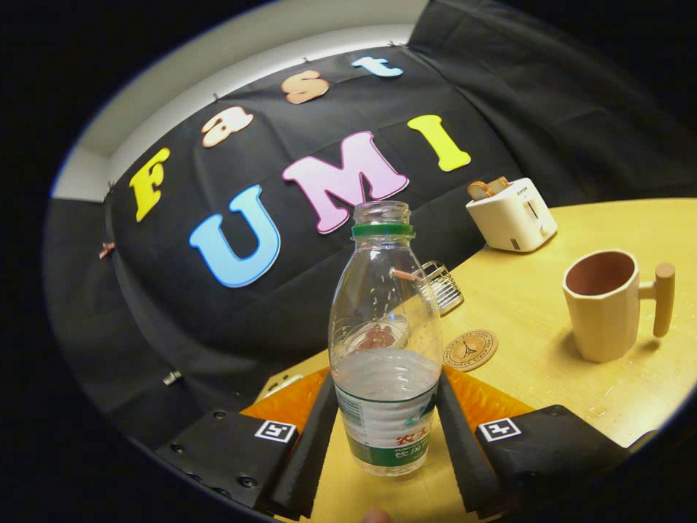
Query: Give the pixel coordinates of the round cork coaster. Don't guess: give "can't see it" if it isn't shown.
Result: (470,349)
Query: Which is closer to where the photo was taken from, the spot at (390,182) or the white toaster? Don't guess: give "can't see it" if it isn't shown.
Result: Between the spot at (390,182) and the white toaster, the one closer to the camera is the white toaster.
